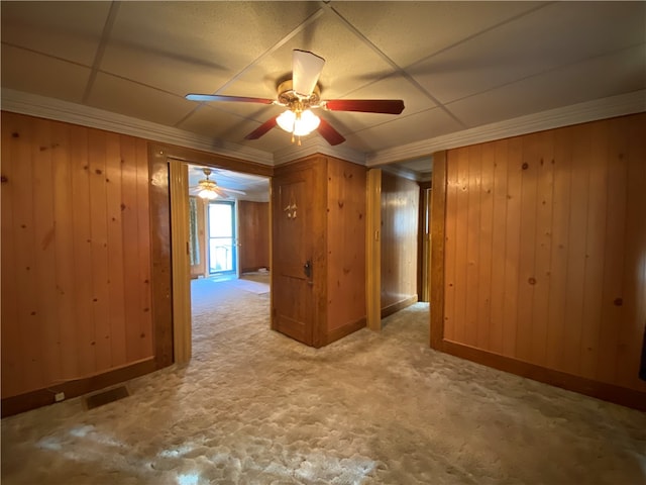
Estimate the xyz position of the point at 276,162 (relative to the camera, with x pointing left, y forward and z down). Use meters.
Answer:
(0.58, 3.35, -0.99)

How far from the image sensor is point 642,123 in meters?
1.91

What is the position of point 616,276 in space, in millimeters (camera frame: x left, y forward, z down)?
(-2167, 2010, 250)

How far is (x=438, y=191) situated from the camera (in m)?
2.87

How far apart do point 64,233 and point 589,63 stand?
3632mm

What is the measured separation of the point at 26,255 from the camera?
1.92 meters

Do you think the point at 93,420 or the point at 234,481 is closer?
the point at 234,481

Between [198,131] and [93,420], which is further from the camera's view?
[198,131]

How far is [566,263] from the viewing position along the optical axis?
7.22 ft

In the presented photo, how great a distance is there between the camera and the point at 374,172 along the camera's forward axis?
3.47m

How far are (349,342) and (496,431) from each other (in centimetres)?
162

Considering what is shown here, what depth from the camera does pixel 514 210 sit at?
243 centimetres

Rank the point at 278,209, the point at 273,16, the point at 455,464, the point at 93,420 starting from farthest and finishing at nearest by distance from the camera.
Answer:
1. the point at 278,209
2. the point at 93,420
3. the point at 455,464
4. the point at 273,16

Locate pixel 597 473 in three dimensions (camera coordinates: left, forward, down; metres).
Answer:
(-1.46, 1.45, 1.23)

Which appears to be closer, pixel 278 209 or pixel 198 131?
pixel 198 131

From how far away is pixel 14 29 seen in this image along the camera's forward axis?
1.28 metres

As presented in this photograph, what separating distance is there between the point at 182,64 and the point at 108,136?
117 centimetres

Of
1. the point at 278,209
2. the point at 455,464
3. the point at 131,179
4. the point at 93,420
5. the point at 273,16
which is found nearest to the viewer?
the point at 273,16

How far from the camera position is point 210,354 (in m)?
2.84

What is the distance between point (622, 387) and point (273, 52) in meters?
3.28

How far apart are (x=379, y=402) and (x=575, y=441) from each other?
3.92 feet

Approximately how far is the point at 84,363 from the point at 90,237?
993 mm

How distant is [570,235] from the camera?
7.14ft
